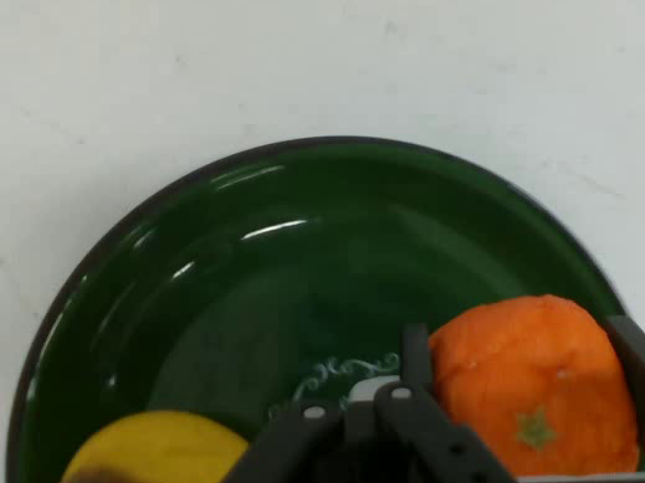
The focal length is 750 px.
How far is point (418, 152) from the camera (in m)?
0.28
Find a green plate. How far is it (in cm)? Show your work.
Position in the image: (261, 286)
Edges: (23, 372), (529, 198)
Span in pixels = sqrt((529 - 23)^2 + (372 - 198)^2) = 535 px
Real span: about 19.3 cm
Depth = focal length * real span / span in pixels = 750 * 19.3 / 535 = 27.1 cm
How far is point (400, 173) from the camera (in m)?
0.28
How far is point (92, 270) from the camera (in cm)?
27.4
